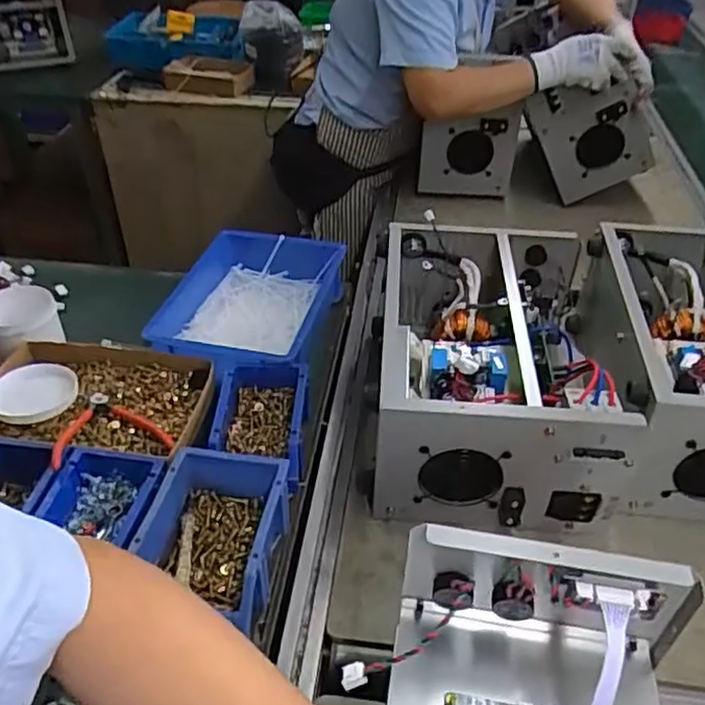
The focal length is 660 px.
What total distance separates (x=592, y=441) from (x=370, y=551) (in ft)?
0.87

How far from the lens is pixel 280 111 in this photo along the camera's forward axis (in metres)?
1.64

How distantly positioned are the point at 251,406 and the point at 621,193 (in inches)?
34.22

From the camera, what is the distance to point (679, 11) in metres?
2.34

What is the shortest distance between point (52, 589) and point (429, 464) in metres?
0.44

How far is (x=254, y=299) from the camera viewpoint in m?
1.02

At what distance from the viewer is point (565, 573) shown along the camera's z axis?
1.361ft

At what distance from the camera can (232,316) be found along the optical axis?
967 mm

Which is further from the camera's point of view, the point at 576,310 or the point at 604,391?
the point at 576,310

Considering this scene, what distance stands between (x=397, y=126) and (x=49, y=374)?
2.490 ft

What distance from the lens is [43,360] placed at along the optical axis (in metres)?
0.85

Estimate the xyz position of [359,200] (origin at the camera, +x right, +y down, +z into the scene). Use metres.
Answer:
(0.014, -0.317, 1.387)

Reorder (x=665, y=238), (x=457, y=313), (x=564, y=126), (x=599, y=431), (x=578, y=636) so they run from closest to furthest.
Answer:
(x=578, y=636), (x=599, y=431), (x=457, y=313), (x=665, y=238), (x=564, y=126)

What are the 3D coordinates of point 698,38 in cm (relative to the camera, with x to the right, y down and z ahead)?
(112.7, -102.5, 216.3)

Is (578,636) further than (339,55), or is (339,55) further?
(339,55)

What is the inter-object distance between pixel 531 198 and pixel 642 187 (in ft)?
0.81

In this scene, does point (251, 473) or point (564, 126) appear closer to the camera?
point (251, 473)

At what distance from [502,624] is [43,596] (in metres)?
0.32

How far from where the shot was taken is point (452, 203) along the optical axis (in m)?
1.35

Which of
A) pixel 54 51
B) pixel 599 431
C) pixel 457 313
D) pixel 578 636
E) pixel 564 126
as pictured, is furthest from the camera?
pixel 54 51

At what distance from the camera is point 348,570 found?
2.342ft

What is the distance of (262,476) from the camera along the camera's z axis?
0.70m

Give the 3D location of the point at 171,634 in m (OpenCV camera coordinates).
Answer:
(-0.082, 0.127, 0.300)
